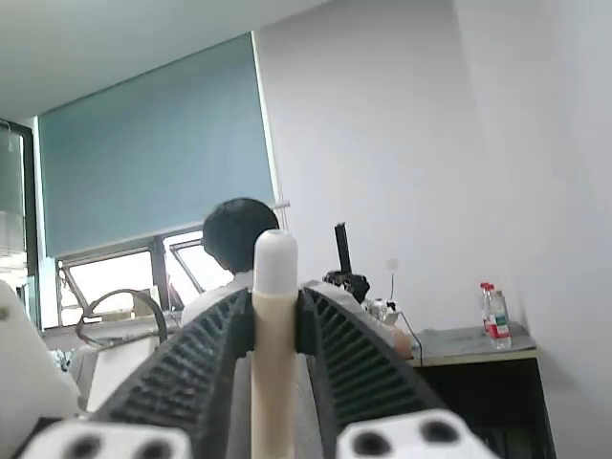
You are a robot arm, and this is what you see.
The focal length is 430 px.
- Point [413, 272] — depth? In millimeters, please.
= 1906
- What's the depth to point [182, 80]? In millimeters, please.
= 2425
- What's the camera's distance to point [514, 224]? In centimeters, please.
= 166.2
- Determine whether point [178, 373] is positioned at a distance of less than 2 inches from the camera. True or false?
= False.
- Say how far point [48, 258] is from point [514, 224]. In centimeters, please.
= 263.6
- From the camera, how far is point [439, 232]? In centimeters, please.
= 187.2
